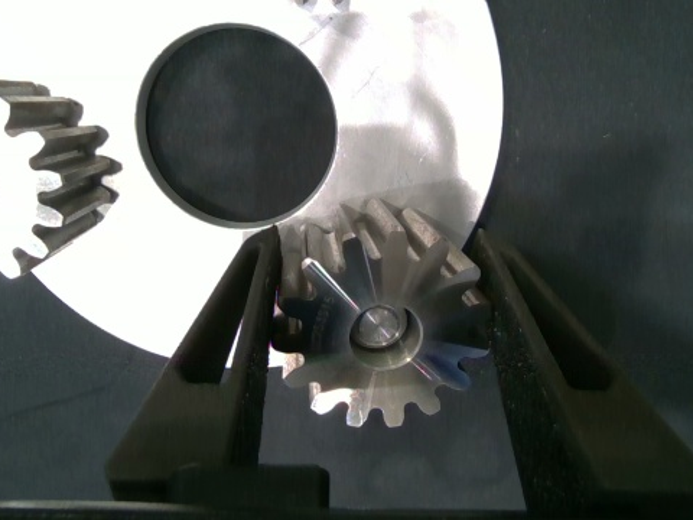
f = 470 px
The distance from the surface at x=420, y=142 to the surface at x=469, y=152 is 0.5 in.
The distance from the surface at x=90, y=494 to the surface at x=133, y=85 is 5.4 in.
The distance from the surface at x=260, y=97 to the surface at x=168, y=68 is 0.9 in.
